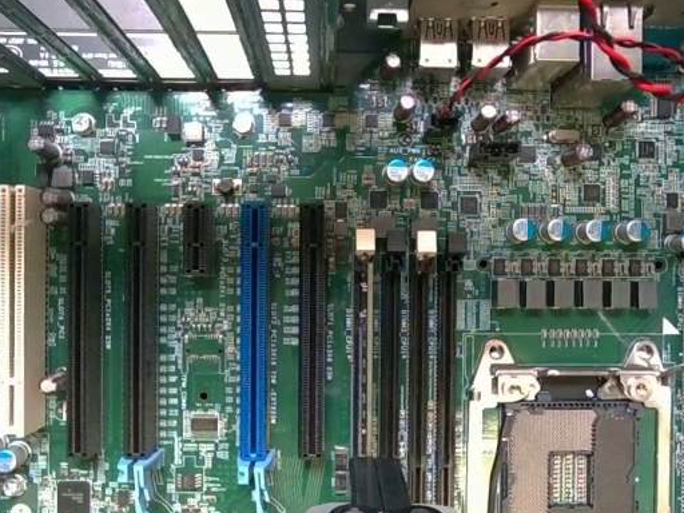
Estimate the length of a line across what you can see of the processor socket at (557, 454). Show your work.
Actual size ~ 7.7 cm
Endpoints: (468, 454), (671, 454)
Size in the image = 671 - 468 = 203 px
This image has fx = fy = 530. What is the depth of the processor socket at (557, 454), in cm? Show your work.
Depth = focal length * actual size / size in the image = 530 * 7.7 / 203 = 20.1 cm
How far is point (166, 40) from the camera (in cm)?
15.8
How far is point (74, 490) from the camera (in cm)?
19.1
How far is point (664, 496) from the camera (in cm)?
19.5
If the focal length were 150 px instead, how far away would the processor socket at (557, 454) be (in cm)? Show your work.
Depth = focal length * actual size / size in the image = 150 * 7.7 / 203 = 5.7 cm
